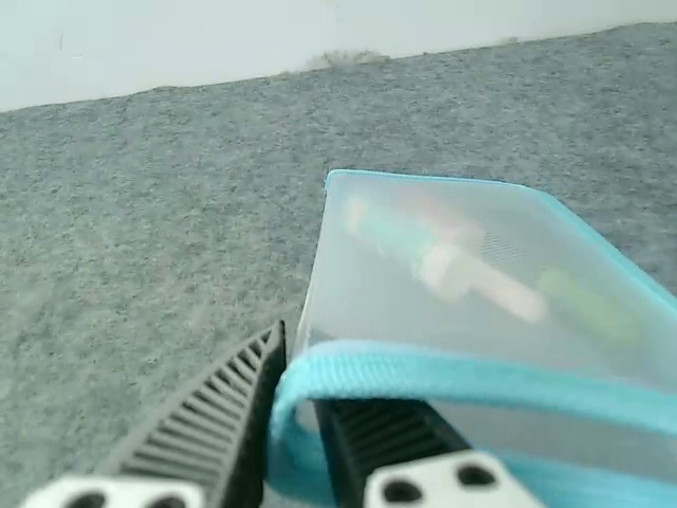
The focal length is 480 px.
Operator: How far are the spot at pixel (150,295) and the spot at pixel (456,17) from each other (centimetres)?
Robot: 32.9
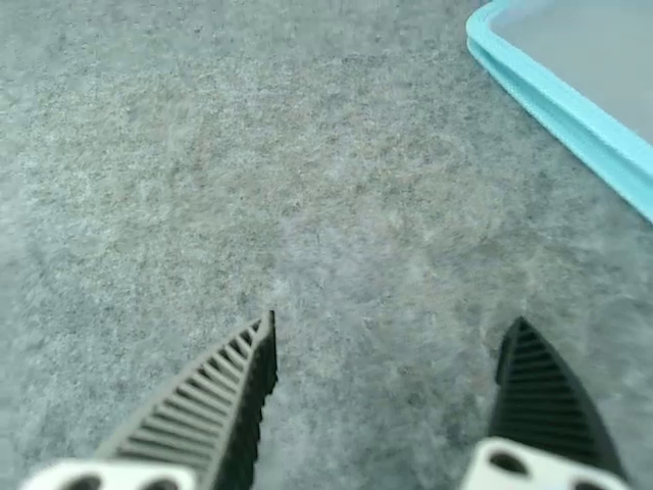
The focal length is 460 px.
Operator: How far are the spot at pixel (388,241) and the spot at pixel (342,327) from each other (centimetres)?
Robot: 4.0
